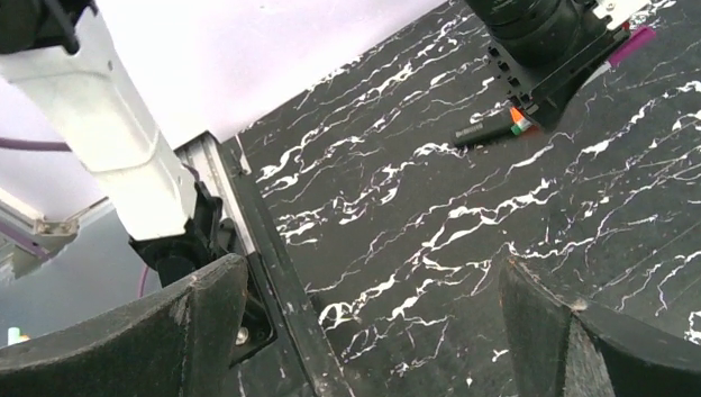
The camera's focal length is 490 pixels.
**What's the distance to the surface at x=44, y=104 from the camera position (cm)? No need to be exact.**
35

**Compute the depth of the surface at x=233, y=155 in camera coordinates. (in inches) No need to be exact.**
29

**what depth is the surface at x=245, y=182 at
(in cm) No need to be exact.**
69

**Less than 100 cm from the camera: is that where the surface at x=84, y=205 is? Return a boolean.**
True

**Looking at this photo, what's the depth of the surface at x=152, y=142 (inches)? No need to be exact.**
16

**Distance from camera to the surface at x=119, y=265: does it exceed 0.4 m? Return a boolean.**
True

